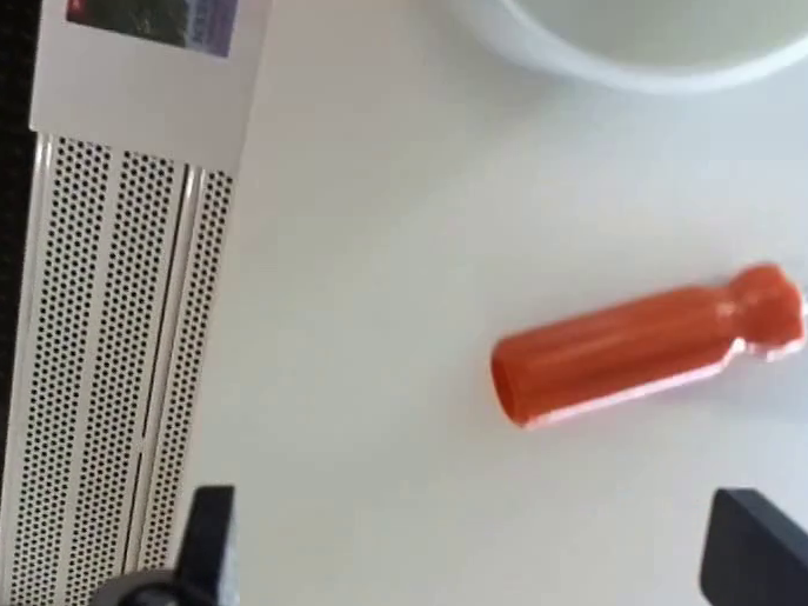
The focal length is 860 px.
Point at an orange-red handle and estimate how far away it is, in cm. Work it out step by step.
Position in the image: (658, 341)
Endpoints: (497, 389), (801, 299)
Size in pixels = sqrt((801 - 497)^2 + (389 - 299)^2) = 317 px
Physical size ≈ 8.8 cm
Distance = focal length * physical size / size in pixels = 860 * 8.8 / 317 = 23.9 cm
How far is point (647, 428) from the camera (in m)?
0.291
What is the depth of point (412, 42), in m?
0.248
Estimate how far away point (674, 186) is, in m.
0.263
